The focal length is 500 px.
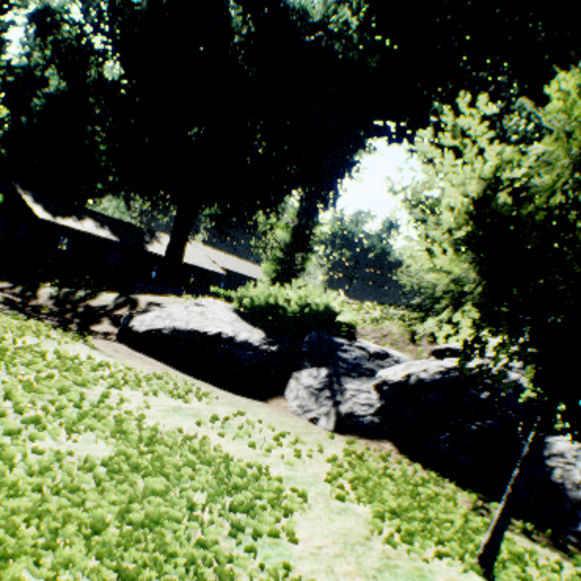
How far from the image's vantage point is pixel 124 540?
290 cm

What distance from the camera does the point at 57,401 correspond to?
5318 mm

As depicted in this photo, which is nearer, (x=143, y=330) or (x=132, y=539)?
(x=132, y=539)

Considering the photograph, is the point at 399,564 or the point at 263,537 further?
the point at 399,564

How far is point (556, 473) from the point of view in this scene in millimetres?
6663

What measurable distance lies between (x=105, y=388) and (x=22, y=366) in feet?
3.77

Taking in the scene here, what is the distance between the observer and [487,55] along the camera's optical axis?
72.4ft

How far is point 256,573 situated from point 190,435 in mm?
2533

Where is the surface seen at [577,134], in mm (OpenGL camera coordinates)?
(1960, 1041, -3986)

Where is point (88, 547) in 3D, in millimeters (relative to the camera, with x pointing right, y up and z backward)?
(-1226, -1558, -2739)

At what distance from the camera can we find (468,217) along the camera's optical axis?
13.9ft

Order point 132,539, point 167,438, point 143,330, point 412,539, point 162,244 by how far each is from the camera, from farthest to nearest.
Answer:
point 162,244, point 143,330, point 167,438, point 412,539, point 132,539

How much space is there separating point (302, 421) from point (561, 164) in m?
5.41

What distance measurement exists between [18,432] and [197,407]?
3.12 metres

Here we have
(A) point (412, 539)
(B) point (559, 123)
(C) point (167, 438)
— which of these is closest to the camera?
(B) point (559, 123)

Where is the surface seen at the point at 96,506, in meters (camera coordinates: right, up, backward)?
(-1.36, -1.52, -3.21)

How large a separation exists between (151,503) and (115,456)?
36.8 inches

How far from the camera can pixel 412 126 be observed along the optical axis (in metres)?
26.3

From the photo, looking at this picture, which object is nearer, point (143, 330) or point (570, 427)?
point (570, 427)

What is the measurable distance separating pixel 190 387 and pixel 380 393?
3.26 meters

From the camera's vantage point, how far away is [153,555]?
9.42 ft

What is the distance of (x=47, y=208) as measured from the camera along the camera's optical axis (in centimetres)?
4136

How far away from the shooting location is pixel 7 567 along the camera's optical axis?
2.35m
